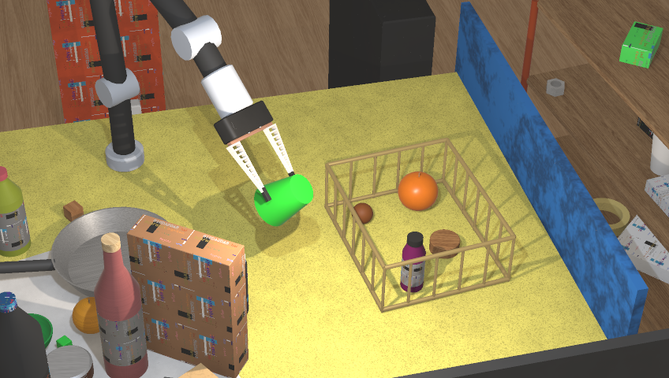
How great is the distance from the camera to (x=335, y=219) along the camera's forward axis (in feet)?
8.346

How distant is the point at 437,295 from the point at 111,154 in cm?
75.7

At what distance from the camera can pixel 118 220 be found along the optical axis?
251.7 centimetres

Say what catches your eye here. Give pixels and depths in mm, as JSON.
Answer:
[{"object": "cup", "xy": [283, 199], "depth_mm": 2220}, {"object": "ball", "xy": [364, 212], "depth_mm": 2528}]

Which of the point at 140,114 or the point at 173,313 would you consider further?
the point at 140,114

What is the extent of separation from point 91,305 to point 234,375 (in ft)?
0.950

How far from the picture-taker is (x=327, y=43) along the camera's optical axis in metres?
4.516

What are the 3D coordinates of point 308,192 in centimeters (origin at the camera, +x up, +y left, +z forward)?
(-0.6, 4.6, 223.9)

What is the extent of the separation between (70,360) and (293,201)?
1.554 ft

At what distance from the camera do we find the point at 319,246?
8.217 ft

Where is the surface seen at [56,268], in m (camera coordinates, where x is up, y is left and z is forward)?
(-0.147, 0.516, 2.379)

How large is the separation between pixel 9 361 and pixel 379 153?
0.893 m

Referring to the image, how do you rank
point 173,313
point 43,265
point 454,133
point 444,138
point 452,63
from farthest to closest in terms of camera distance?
point 452,63, point 454,133, point 444,138, point 43,265, point 173,313

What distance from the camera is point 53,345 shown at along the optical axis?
2.290 metres

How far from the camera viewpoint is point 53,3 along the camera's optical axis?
3.567 m

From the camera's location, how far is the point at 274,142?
2284 millimetres

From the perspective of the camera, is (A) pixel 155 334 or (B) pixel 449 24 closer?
(A) pixel 155 334

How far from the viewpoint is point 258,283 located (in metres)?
2.420
